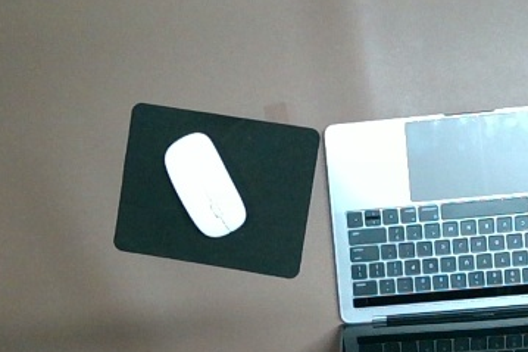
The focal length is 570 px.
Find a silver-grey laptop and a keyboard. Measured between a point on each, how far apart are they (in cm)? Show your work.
Silver-grey laptop: pixel (475, 214), depth ≈ 59.4 cm
Keyboard: pixel (521, 243), depth ≈ 59.3 cm
Gap in the image plane ≈ 5.7 cm
Depth gap = 59.4 - 59.3 = 0.1 cm
Straight-line distance = √(gap in the image plane² + depth gap²) = √(5.7² + 0.1²) = 5.7 cm
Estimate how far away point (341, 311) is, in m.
0.61
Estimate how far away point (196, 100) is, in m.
0.61
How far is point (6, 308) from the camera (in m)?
0.64
